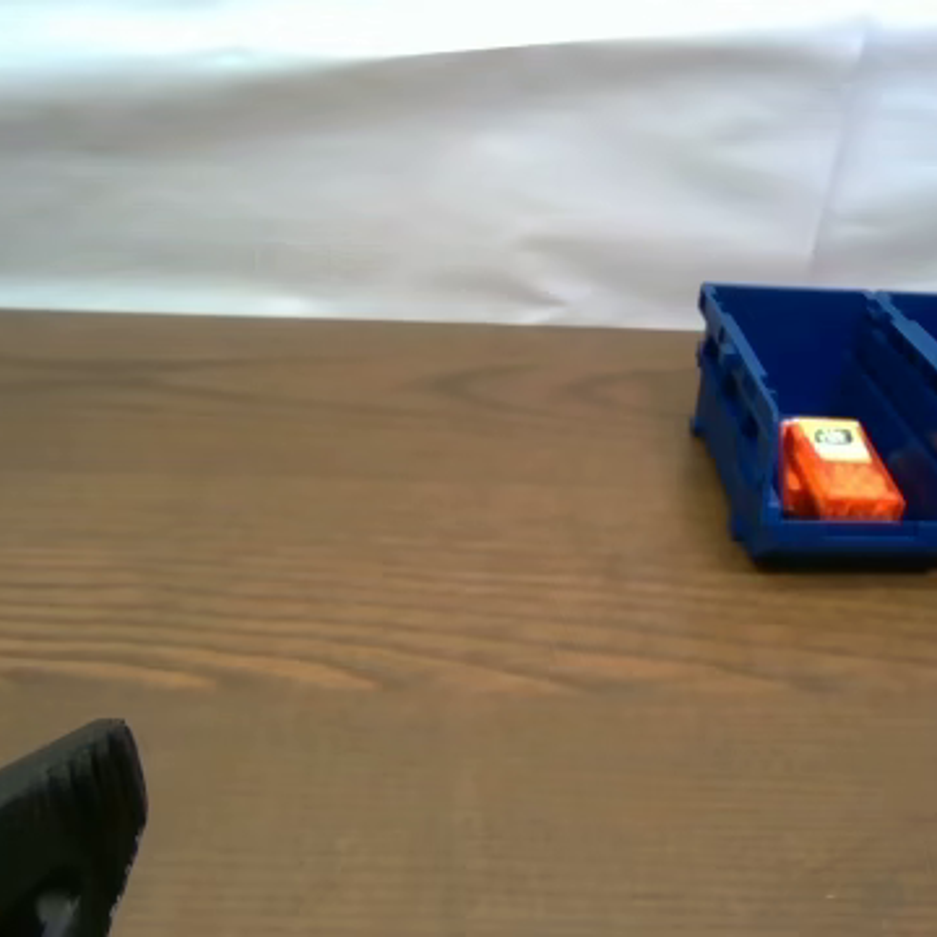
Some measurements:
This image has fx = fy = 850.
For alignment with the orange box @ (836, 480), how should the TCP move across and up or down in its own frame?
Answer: You'd move 11.8 cm to the right and 9.6 cm down.
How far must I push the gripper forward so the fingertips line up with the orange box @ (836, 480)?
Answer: Approx. 27.0 cm.
